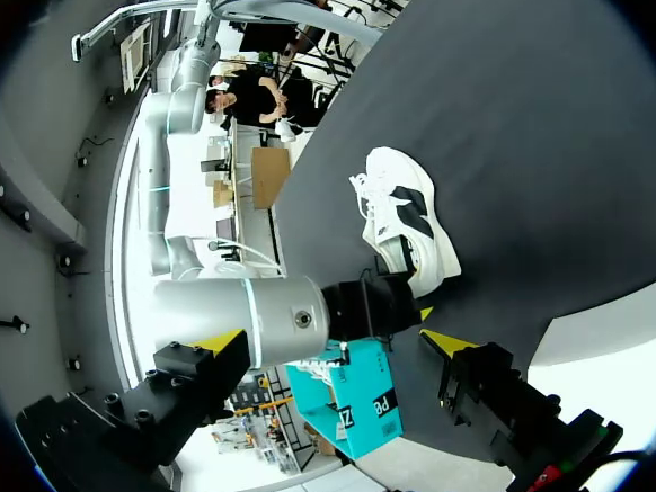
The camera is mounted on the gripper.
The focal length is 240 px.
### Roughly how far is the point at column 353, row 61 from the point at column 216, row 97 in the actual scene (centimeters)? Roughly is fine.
I'd say 127 centimeters.

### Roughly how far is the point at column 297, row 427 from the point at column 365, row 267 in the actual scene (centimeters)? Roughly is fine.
I'd say 361 centimeters.

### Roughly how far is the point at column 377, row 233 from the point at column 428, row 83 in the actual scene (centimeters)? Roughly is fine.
I'd say 30 centimeters.

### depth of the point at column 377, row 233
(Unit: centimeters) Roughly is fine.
The depth is 37 centimeters.

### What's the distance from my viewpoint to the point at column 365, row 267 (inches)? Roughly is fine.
23 inches from the camera.

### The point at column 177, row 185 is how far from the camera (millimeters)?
Close to 3172 millimeters.

